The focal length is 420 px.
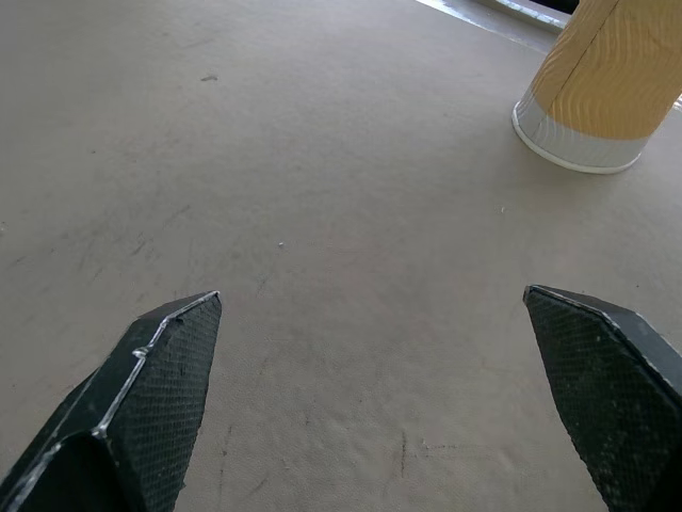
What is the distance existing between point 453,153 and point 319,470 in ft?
0.479

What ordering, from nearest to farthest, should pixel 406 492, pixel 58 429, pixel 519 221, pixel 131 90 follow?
pixel 58 429 → pixel 406 492 → pixel 519 221 → pixel 131 90

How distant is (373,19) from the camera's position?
26.7cm

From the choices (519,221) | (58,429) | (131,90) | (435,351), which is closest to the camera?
(58,429)

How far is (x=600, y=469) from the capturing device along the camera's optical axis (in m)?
0.072

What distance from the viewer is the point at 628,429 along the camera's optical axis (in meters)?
0.066

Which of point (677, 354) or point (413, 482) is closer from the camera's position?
point (677, 354)

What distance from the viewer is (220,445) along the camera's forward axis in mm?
116

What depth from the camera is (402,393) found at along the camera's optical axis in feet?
0.417

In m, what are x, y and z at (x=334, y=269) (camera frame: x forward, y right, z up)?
(0.153, 0.000, -0.005)

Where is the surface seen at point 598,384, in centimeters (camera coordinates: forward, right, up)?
(7.3, 4.7, -2.3)

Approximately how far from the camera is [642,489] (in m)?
0.062

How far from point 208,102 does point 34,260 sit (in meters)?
0.107

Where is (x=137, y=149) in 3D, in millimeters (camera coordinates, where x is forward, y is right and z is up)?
(186, -88, 47)

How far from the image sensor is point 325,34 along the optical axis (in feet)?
0.830

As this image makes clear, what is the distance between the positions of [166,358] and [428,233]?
0.118m

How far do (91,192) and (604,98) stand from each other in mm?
227

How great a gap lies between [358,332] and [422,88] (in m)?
0.150

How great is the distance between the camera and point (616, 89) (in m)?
0.184

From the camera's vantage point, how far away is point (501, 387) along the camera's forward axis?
12.9 centimetres

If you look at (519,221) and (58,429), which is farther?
(519,221)

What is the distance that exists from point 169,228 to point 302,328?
6.6cm

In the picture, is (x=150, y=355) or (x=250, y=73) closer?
(x=150, y=355)
